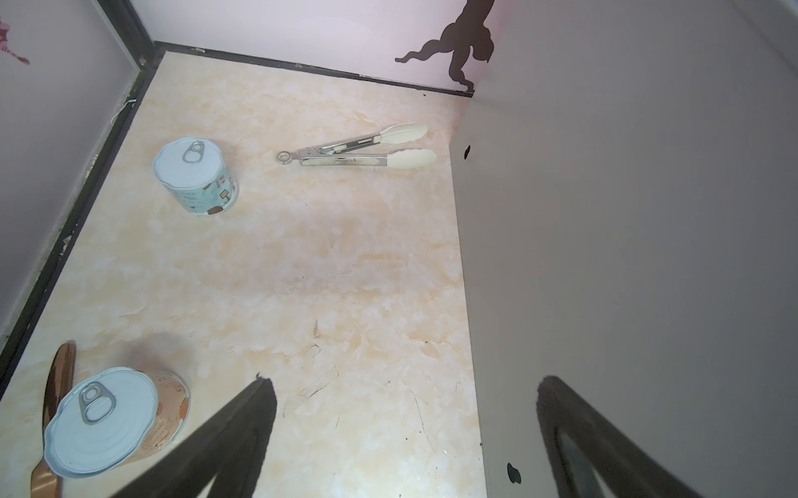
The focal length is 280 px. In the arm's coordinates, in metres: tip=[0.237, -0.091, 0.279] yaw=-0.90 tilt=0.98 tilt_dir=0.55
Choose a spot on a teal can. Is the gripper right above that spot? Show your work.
Teal can: at (192, 172)
Where the gripper would land: (360, 399)
Error right in the image ≈ -0.220 m
Error up in the image ≈ 0.229 m
Image right, in the arm's axes = (cos(yaw), sin(yaw)) = (cos(-0.90), sin(-0.90)) = (0.622, -0.783)
Image up, in the arm's axes = (-sin(yaw), cos(yaw)) = (0.783, 0.622)
Move = error right * image right + error up * image up = -0.220 * (0.622, -0.783) + 0.229 * (0.783, 0.622) = (0.042, 0.315) m
Target = tip + move = (0.237, -0.091) + (0.042, 0.315) = (0.279, 0.224) m
Distance to move = sqrt(0.042^2 + 0.315^2) = 0.318 m
Lined up (within 0.02 m)? 0.318 >= 0.02, so no
